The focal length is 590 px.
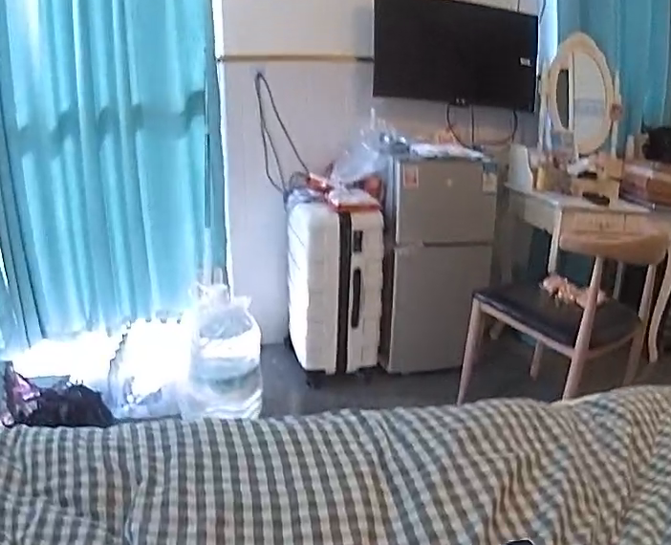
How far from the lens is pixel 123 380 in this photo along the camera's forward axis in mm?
1812

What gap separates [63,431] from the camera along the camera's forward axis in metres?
0.638

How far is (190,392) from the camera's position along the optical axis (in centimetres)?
176.7

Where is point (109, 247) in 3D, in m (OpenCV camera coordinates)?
(-0.899, -0.120, 2.247)

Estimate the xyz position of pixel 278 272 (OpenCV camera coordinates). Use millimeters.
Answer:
(-228, -2, 2370)

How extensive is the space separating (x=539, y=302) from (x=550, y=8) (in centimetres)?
142.3

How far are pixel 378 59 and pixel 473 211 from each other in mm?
670

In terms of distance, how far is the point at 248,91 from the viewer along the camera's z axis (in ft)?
7.069

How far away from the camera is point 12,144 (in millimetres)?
1987

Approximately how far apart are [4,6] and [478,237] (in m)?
1.976

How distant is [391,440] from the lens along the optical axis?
0.656m

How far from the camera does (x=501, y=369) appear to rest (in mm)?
2260

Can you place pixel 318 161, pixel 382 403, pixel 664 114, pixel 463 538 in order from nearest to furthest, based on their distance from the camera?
pixel 463 538 → pixel 382 403 → pixel 318 161 → pixel 664 114

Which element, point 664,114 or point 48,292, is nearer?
point 48,292

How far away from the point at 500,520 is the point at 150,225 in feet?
6.646

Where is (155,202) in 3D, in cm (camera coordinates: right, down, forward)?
(-70.7, -29.4, 226.9)

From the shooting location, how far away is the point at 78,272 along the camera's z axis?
2232mm

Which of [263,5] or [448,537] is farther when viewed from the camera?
[263,5]

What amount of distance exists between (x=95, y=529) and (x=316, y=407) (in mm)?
1501

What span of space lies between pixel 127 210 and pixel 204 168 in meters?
0.346

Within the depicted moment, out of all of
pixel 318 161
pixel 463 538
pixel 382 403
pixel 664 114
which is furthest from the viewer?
pixel 664 114

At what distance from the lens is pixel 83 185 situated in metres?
2.143

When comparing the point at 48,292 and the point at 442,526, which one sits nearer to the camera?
the point at 442,526
